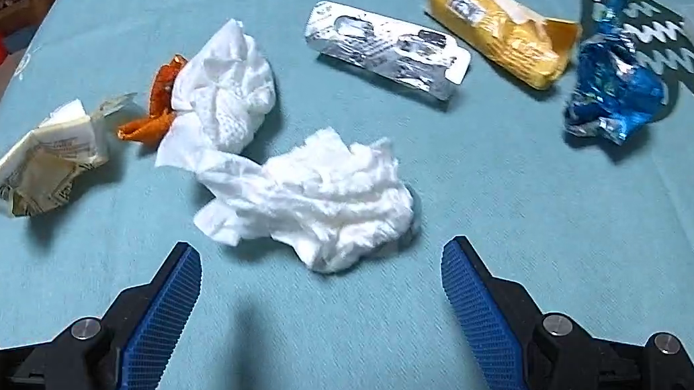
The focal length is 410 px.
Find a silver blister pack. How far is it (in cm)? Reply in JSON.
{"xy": [385, 50], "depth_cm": 18.2}
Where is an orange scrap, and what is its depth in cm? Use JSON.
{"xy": [157, 111], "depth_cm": 20.2}
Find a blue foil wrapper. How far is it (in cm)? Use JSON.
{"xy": [611, 84], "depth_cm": 15.5}
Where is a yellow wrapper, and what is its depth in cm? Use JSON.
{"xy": [499, 23], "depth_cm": 18.6}
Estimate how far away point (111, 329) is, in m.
0.073
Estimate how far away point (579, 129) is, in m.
0.159
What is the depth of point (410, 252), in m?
0.149
